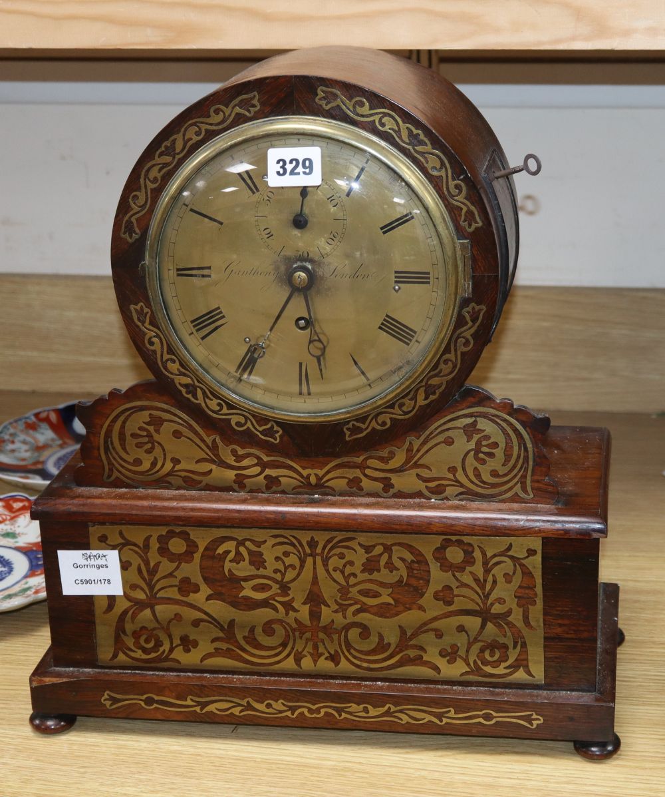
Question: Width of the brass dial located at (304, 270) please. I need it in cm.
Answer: ~20.6 centimeters

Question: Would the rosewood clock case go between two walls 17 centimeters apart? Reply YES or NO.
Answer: NO

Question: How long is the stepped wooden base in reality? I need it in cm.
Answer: ~40.1 centimeters

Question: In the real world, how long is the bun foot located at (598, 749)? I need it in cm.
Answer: ~3.1 centimeters

